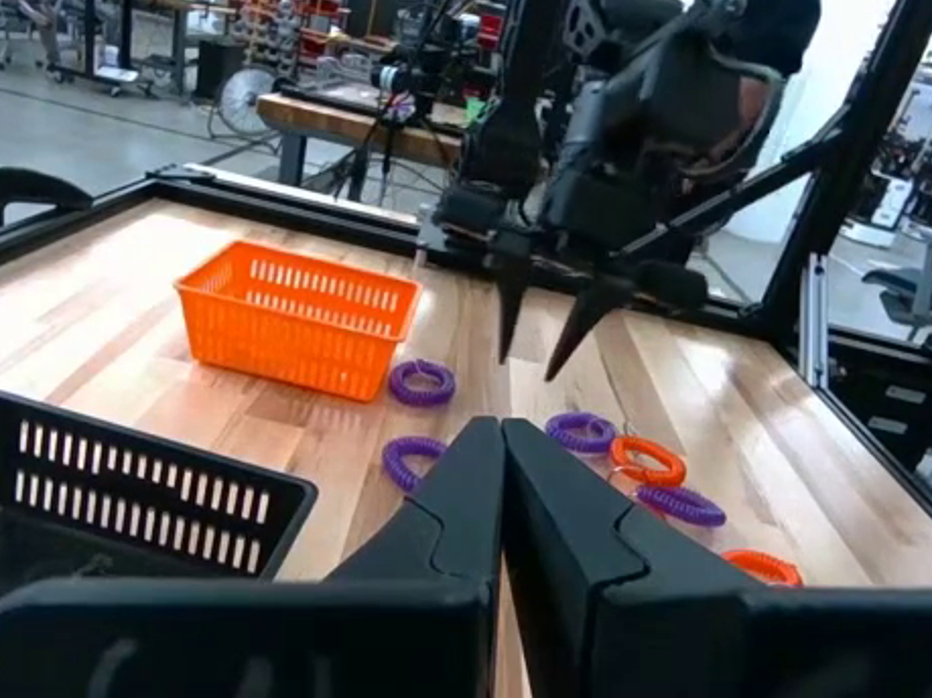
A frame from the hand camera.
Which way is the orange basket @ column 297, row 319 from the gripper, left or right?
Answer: Left
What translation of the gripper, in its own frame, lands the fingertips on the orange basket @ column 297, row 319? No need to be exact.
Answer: 11 cm to the left; 8 cm down; 30 cm forward
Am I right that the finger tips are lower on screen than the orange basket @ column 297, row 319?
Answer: Yes
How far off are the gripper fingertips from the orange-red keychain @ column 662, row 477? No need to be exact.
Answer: 34 cm
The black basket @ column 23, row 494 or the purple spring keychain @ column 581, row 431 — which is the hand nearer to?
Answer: The black basket
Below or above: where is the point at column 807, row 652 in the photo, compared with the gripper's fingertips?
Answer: Below
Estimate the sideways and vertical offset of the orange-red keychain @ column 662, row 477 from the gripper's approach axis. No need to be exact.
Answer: 12 cm to the right; 17 cm down
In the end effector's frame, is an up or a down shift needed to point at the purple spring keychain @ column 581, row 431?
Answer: Down
